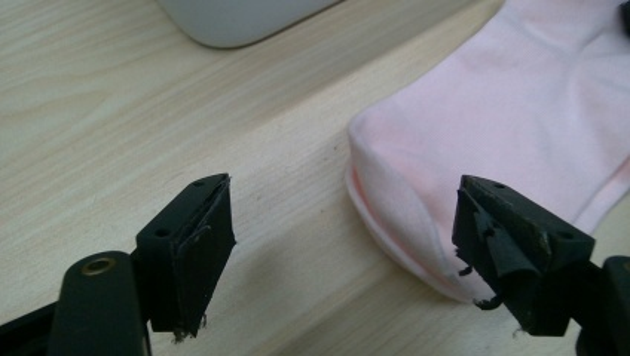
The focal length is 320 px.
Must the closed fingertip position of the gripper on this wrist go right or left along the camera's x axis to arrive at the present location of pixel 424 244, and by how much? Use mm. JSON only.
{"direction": "right", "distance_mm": 23}

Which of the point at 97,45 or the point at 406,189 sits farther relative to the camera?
the point at 97,45

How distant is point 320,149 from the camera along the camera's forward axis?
14.0cm

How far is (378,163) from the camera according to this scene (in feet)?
0.35

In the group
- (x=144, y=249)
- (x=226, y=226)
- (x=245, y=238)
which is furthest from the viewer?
(x=245, y=238)

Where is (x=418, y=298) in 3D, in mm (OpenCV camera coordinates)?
(36, 43, 114)

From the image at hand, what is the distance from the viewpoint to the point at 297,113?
0.15 meters

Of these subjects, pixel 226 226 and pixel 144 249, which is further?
pixel 226 226

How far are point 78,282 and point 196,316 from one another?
25 mm

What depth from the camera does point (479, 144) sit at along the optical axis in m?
0.12

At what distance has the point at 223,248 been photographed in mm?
90

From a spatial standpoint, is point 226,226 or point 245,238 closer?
point 226,226

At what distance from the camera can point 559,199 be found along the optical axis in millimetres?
128

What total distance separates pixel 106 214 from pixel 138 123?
4.3cm

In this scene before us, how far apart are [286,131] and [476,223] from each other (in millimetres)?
88

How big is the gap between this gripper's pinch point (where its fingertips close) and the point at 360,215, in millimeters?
17

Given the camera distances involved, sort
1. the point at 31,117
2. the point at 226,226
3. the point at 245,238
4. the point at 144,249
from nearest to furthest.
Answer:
the point at 144,249, the point at 226,226, the point at 245,238, the point at 31,117

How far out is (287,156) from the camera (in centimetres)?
13.8

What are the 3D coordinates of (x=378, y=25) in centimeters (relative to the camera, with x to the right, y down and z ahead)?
(3.4, -8.1, 17.1)

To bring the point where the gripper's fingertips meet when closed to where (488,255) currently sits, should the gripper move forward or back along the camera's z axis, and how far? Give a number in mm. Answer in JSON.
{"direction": "back", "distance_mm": 35}

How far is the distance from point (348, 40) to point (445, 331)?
0.456ft

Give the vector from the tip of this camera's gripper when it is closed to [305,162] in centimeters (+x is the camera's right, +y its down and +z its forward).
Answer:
(-1.4, -1.4, 2.4)

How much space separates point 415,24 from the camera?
0.17 m

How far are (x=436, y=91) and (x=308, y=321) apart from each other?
10.5 cm

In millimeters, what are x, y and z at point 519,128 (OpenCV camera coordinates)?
(89, -22, 140)

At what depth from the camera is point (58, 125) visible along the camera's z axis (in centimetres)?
14.5

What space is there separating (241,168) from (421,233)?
77 millimetres
